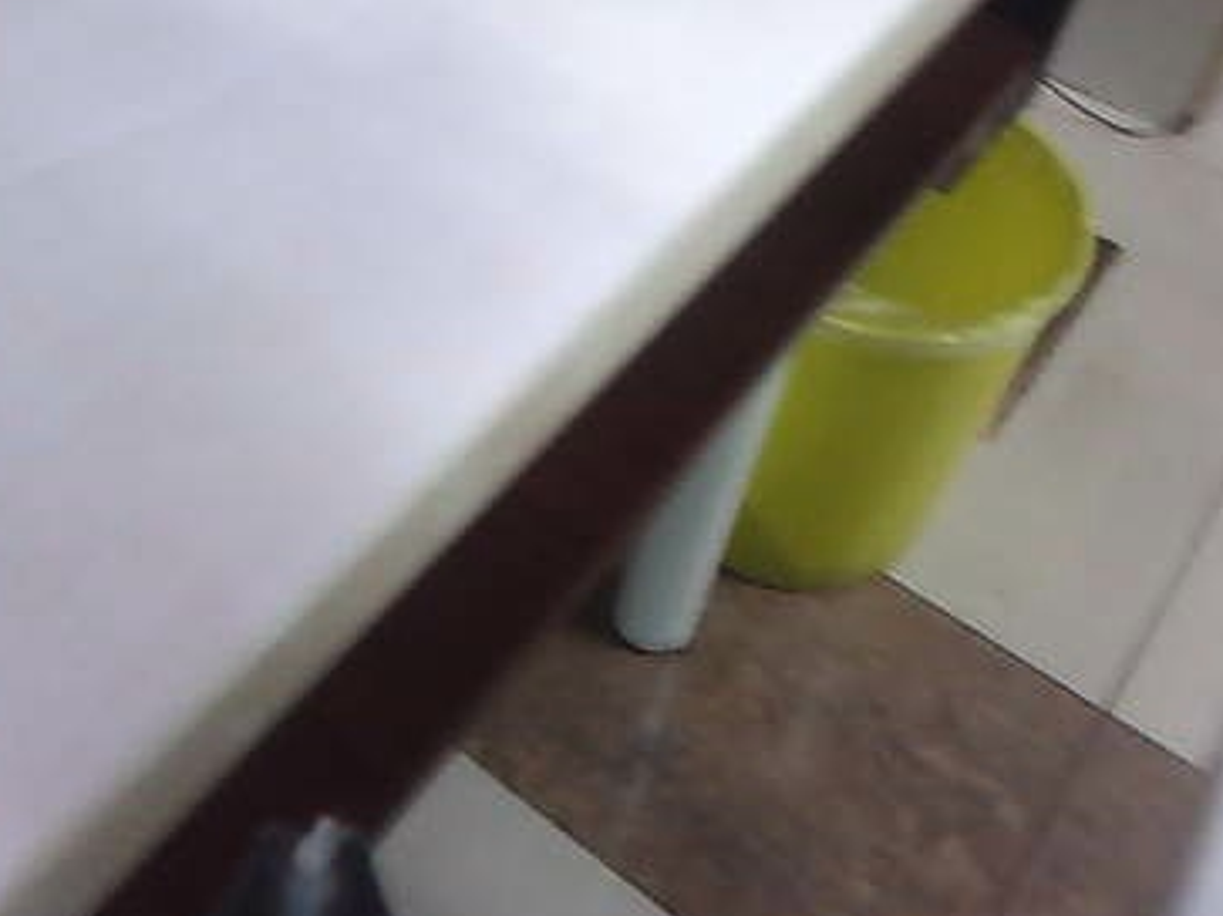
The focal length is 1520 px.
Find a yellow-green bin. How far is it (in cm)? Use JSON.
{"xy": [914, 351], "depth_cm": 87.6}
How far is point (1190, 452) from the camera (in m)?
1.17
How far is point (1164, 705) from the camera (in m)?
1.02
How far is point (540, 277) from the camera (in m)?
0.25
